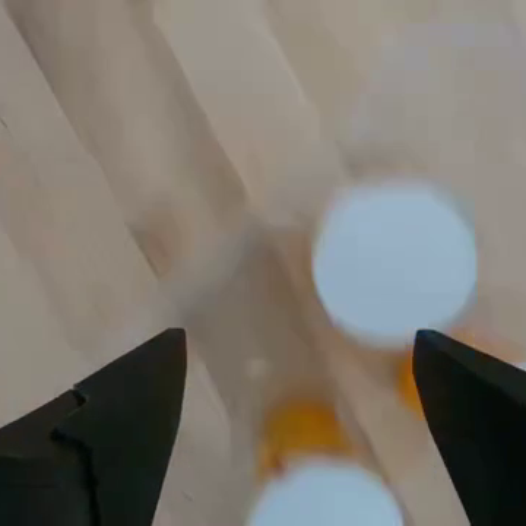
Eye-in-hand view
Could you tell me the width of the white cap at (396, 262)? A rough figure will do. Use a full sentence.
The width across the white cap at (396, 262) works out to 47 mm.
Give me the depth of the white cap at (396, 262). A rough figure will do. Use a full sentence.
The camera sees the white cap at (396, 262) at a depth of 133 mm.
